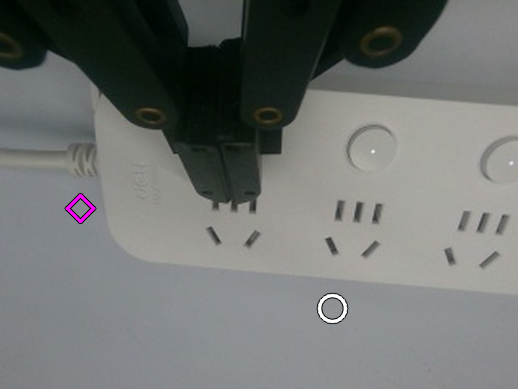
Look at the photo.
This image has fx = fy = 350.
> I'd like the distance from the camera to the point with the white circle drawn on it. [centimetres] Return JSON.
{"estimate_cm": 17.5}
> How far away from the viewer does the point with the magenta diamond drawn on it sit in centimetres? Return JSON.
{"estimate_cm": 16.3}
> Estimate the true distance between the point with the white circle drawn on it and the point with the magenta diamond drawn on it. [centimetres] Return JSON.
{"estimate_cm": 13.0}
